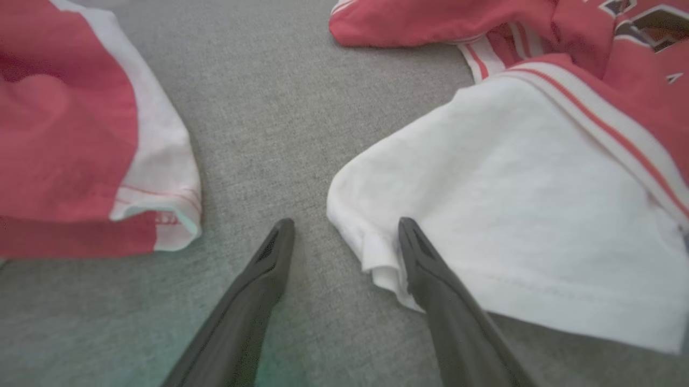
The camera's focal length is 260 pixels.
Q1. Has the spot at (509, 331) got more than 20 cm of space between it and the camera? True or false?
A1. False

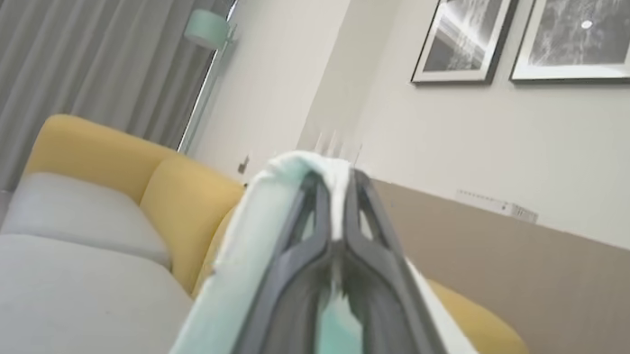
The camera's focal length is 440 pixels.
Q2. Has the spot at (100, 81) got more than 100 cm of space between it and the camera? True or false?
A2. True

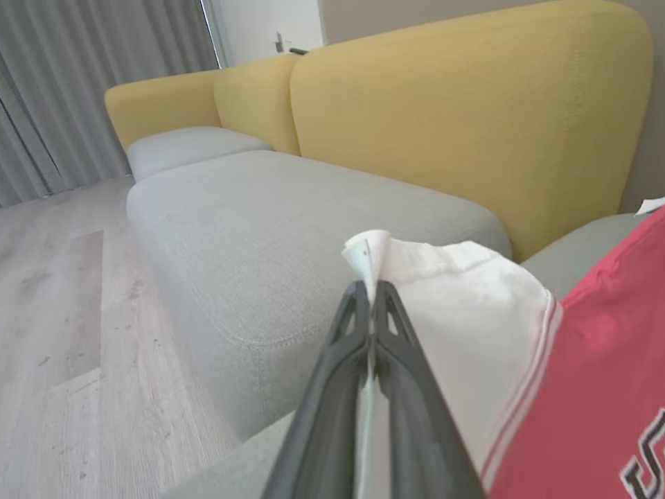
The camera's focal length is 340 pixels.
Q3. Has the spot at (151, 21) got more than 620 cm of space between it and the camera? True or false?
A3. False

